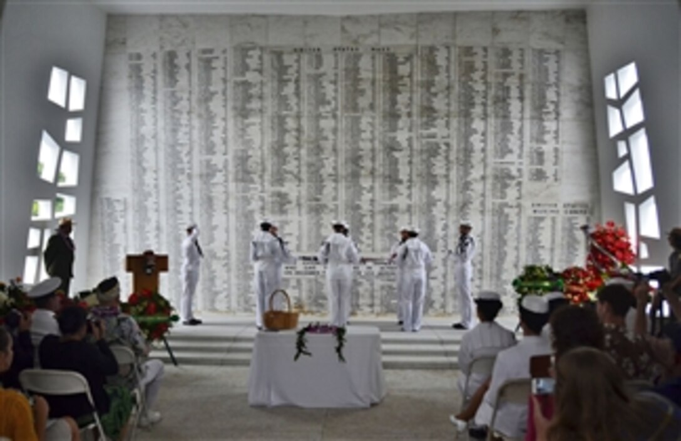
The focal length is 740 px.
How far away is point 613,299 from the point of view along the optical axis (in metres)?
4.57

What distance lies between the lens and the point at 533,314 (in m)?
5.05

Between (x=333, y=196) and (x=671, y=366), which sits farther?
(x=333, y=196)

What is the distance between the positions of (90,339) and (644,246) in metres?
8.56

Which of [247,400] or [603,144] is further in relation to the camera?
[603,144]

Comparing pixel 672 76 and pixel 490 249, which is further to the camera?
pixel 490 249

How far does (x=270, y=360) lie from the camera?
734 cm

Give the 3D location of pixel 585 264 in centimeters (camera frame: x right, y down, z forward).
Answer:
(418, 76, 1266)

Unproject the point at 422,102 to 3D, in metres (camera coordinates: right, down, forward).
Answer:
(1.49, -2.14, 13.48)

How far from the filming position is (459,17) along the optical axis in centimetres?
1339

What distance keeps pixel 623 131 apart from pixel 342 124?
4806mm

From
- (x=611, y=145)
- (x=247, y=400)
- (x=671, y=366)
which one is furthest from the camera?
(x=611, y=145)

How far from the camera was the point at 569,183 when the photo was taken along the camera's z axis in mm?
13266

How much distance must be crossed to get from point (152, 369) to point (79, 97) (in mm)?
7855

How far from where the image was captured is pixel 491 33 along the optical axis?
13.4m

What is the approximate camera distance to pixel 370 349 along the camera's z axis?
24.0ft

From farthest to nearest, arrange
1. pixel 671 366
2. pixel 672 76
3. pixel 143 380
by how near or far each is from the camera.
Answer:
pixel 672 76
pixel 143 380
pixel 671 366

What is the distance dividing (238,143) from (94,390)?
358 inches

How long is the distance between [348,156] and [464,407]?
26.7ft

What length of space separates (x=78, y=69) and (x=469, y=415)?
32.3 feet

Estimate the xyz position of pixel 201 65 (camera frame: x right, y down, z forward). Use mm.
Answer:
(-2542, -2846, 13625)

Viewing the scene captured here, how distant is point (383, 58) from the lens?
13.5 meters

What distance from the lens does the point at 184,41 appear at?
13648mm
